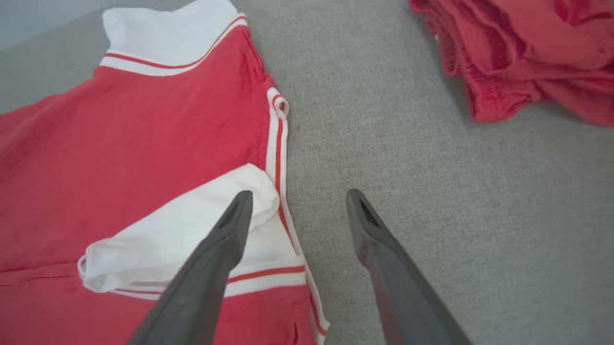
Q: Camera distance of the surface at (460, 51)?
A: 146 millimeters
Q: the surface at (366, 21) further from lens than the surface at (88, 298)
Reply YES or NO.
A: YES
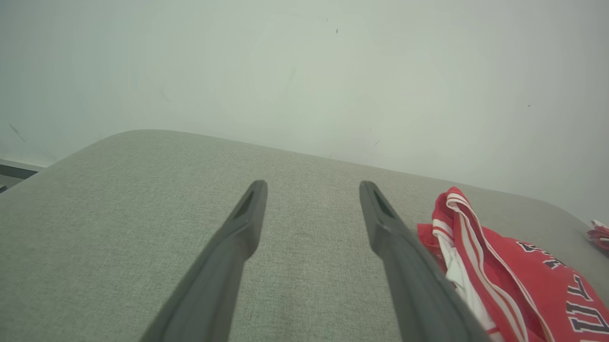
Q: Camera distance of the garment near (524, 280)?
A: 214 millimeters
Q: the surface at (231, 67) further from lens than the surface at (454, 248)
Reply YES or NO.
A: YES
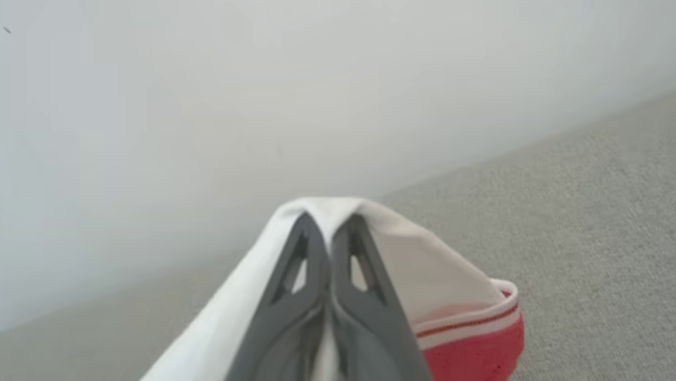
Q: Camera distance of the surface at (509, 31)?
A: 527 millimeters
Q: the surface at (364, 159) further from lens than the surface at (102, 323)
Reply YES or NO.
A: YES
